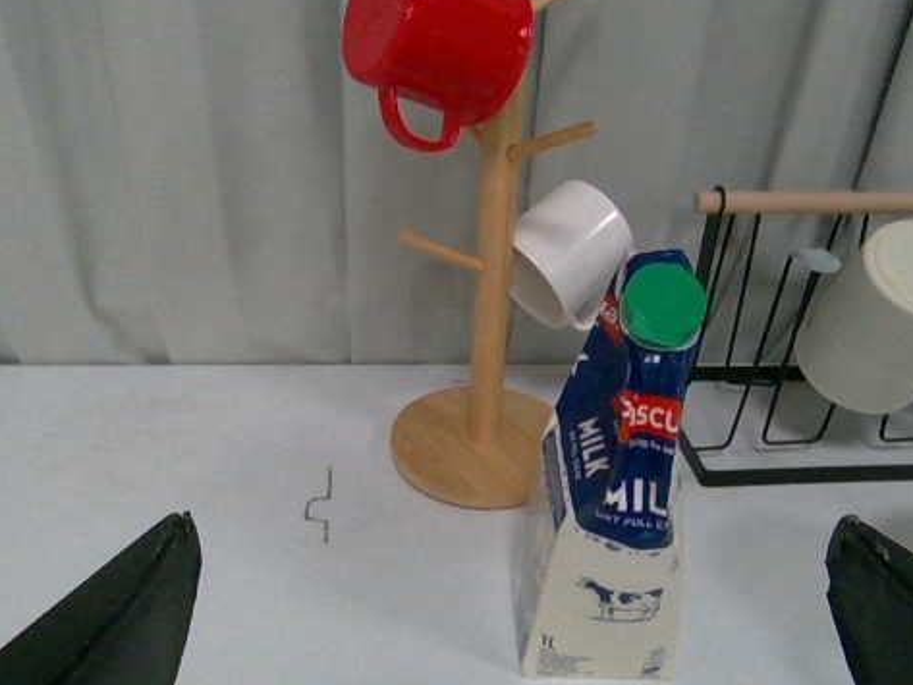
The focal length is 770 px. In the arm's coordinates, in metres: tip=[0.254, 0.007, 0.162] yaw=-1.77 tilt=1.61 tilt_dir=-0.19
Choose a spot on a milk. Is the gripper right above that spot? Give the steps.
Milk: pixel (610, 481)
Going straight down, the gripper lands: below the picture
Gap right in the picture: about 0.066 m
Gap up in the picture: about 0.160 m
Picture right, in the arm's axes = (cos(yaw), sin(yaw)) = (cos(-1.77), sin(-1.77)) = (-0.198, -0.980)
Picture up, in the arm's axes = (-sin(yaw), cos(yaw)) = (0.980, -0.198)
Move = gap right * picture right + gap up * picture up = 0.066 * (-0.198, -0.980) + 0.160 * (0.980, -0.198) = (0.144, -0.096) m
New position = tip + move = (0.254, 0.007) + (0.144, -0.096) = (0.398, -0.089) m
Length of the move = sqrt(0.144^2 + (-0.096)^2) = 0.173 m
Lined up (within 0.02 m)? 0.173 >= 0.02, so no
